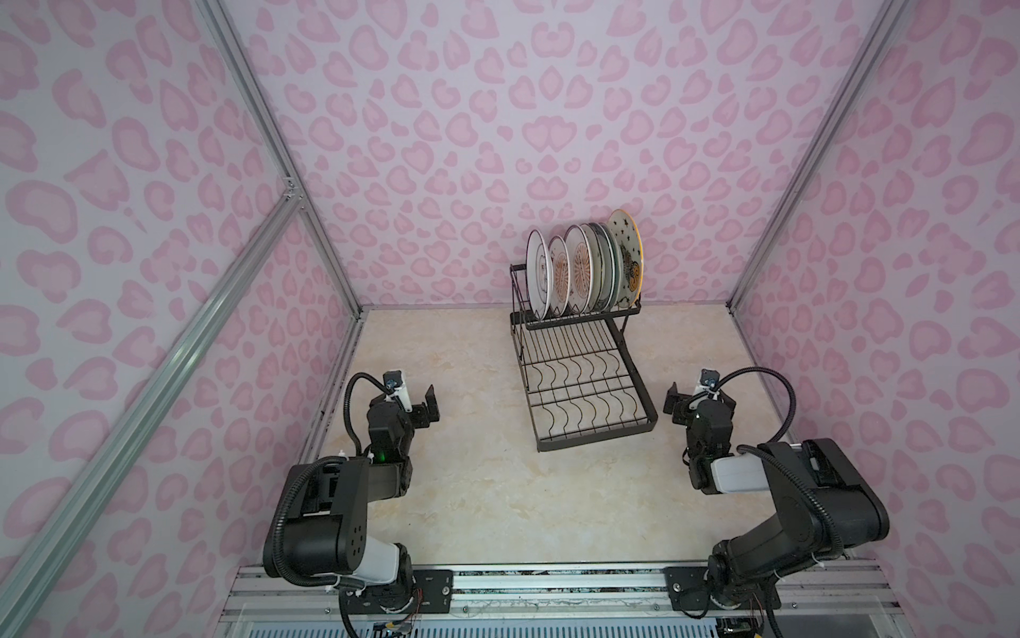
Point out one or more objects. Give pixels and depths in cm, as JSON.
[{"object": "cream plum blossom plate", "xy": [595, 298], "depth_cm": 83.7}, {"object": "white star cat plate", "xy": [632, 272], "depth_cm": 86.8}, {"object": "white plate dark green rim", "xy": [608, 295], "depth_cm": 84.1}, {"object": "mint green flower plate", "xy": [609, 295], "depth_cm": 84.1}, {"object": "black wire dish rack", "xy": [585, 382], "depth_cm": 102.7}]
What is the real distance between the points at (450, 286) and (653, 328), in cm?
62.1
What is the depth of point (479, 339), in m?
1.155
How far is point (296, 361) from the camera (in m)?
0.982
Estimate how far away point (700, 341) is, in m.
1.144
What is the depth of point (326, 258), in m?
1.090
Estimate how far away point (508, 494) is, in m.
0.870
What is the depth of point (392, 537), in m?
0.817
